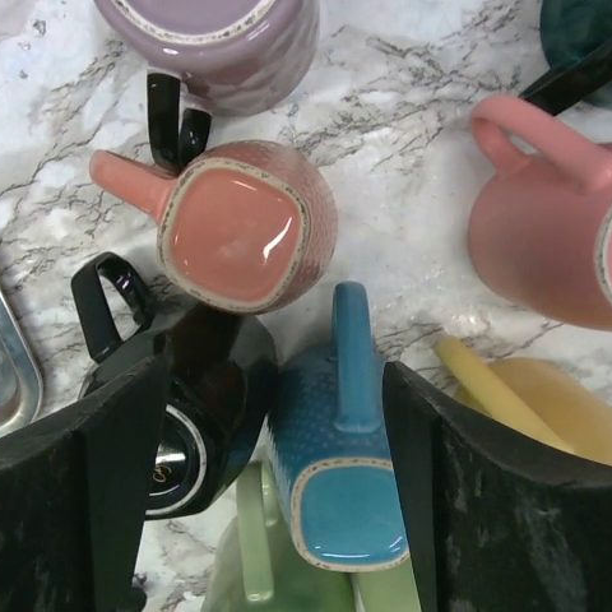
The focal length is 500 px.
Operator question: is the mug at (x=584, y=226) on the right of the gripper?
Yes
Suppose you drive the end effector forward by 0.04 m. Would you still come up short of the mug at (x=584, y=226)?
Yes
